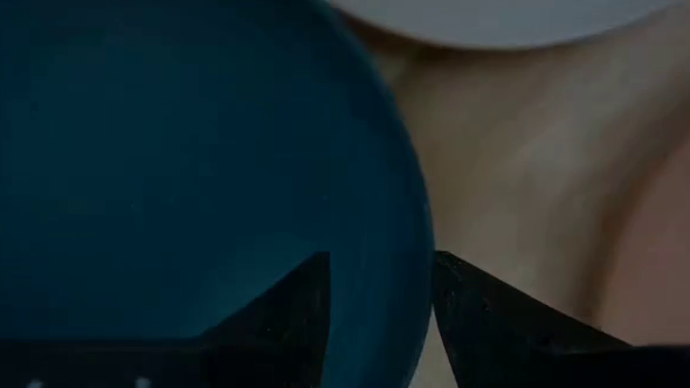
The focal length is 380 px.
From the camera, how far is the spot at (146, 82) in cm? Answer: 11.6 centimeters.
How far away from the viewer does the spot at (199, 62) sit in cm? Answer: 11.5 centimeters.
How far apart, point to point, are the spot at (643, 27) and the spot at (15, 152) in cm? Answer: 20.0 centimeters.
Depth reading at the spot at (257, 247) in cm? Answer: 12.8 centimeters.
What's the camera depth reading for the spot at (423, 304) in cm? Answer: 12.6 centimeters.
